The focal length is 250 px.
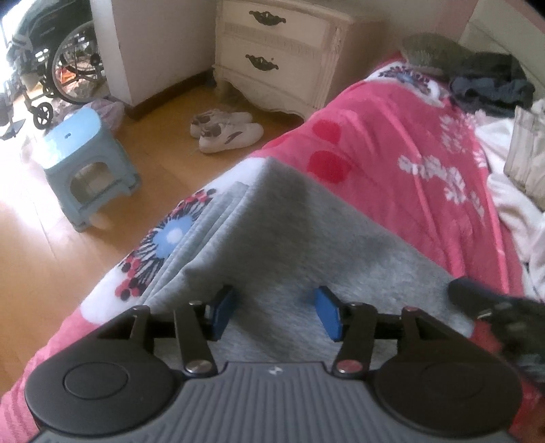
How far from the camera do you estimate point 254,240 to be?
0.158 meters

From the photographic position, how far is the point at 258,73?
810 mm

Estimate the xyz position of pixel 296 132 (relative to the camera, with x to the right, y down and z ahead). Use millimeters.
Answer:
(26, -134, 312)

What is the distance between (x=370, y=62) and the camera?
28.80 inches

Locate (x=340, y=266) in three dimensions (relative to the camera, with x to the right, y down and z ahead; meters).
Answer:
(0.043, 0.020, 0.166)

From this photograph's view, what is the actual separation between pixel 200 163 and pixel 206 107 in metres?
0.338

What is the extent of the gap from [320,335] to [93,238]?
2.741 ft

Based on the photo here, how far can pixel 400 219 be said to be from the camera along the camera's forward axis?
250 mm

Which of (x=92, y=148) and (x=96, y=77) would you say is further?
(x=96, y=77)

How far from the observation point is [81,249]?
670 millimetres

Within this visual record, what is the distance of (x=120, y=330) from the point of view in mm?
74

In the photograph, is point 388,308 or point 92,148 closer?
point 388,308

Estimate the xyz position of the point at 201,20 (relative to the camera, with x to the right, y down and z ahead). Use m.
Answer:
(-0.316, -0.914, 0.769)

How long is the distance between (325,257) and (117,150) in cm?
77.6

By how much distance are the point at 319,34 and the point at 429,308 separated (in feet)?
2.509

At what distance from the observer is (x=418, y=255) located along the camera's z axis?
0.168 metres

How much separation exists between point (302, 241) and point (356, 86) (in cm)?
39.6

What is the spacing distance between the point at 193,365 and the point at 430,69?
0.734 metres

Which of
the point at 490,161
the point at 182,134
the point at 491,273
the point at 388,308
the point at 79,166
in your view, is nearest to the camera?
the point at 388,308

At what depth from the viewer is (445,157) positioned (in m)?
0.315

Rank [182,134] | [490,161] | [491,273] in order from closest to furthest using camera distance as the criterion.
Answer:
[491,273] < [490,161] < [182,134]

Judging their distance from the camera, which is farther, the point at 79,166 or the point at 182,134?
the point at 182,134

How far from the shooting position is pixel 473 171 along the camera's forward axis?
323 mm
